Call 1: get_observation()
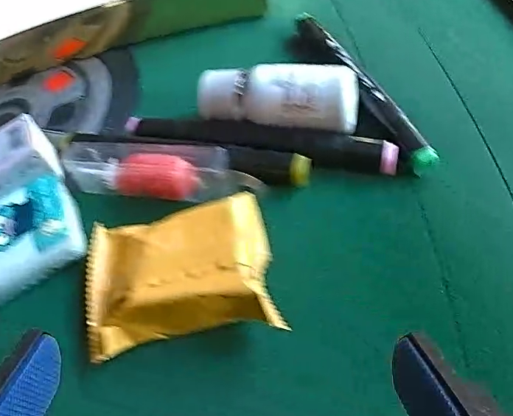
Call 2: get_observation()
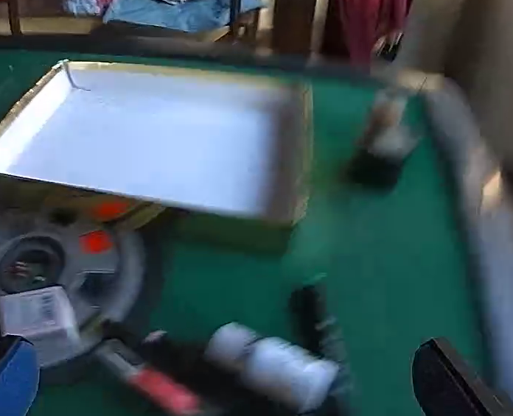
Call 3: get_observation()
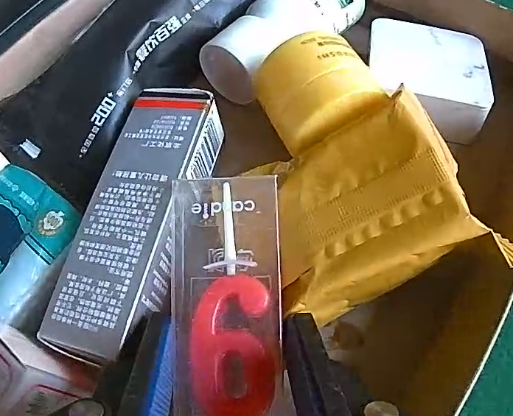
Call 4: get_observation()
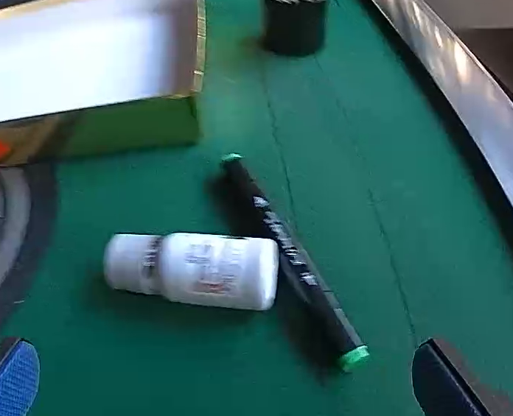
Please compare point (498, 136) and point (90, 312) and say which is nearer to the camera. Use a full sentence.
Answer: Comparing point (498, 136) with point (90, 312), the nearer to the camera is point (90, 312).
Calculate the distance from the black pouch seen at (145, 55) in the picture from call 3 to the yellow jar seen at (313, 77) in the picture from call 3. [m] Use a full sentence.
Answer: The 3D distance between the black pouch seen at (145, 55) in the picture from call 3 and the yellow jar seen at (313, 77) in the picture from call 3 comes to 0.066 m.
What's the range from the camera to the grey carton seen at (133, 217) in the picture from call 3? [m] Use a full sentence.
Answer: Judging by eye, the grey carton seen at (133, 217) in the picture from call 3 is 0.125 m from the camera.
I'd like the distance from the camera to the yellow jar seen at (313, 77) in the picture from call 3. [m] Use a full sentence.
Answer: The depth of the yellow jar seen at (313, 77) in the picture from call 3 is 0.136 m.
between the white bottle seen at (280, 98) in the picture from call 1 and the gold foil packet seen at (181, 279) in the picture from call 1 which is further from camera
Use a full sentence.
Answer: Between the white bottle seen at (280, 98) in the picture from call 1 and the gold foil packet seen at (181, 279) in the picture from call 1, the object deeper in the scene is the white bottle.
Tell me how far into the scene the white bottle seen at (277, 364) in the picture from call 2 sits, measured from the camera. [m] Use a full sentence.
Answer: The z-distance from the camera to the white bottle seen at (277, 364) in the picture from call 2 is 0.282 m.
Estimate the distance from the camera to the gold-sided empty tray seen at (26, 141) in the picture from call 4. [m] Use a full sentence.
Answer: The distance from the camera to the gold-sided empty tray seen at (26, 141) in the picture from call 4 comes out to 0.283 m.
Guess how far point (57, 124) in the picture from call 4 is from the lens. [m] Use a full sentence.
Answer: The depth of point (57, 124) in the picture from call 4 is 0.277 m.
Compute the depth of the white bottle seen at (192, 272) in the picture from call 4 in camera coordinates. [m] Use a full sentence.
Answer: The white bottle seen at (192, 272) in the picture from call 4 has a depth from the camera of 0.201 m.
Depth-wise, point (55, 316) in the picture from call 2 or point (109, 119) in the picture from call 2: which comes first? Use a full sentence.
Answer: Of point (55, 316) in the picture from call 2 and point (109, 119) in the picture from call 2, the shallower in depth is point (55, 316) in the picture from call 2.
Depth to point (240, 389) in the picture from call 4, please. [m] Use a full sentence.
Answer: The camera depth at point (240, 389) in the picture from call 4 is 0.194 m.
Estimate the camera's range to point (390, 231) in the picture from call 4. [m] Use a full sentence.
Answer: The image puts point (390, 231) in the picture from call 4 at a depth of 0.251 m.
